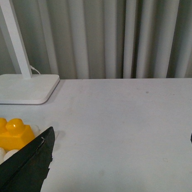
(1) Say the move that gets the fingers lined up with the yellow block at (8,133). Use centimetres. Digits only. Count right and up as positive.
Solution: -16.5, -11.8
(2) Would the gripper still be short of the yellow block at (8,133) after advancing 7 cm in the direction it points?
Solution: Yes.
